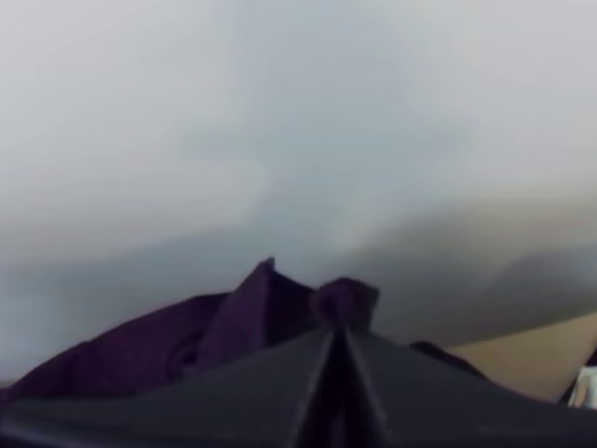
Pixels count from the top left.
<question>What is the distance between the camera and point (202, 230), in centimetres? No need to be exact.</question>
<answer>approx. 33 centimetres</answer>
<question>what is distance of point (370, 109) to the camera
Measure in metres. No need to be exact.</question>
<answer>approx. 0.27 metres</answer>
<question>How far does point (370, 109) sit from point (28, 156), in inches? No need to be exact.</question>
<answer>approx. 9 inches</answer>
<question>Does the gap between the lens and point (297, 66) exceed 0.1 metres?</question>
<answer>yep</answer>
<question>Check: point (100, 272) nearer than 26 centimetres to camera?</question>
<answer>nope</answer>
